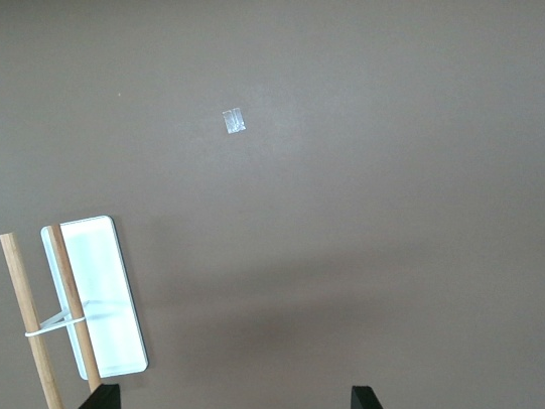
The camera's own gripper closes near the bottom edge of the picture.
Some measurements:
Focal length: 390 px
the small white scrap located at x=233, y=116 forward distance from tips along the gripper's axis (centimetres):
38.7
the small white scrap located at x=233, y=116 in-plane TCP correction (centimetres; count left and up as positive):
(3.0, 20.6)
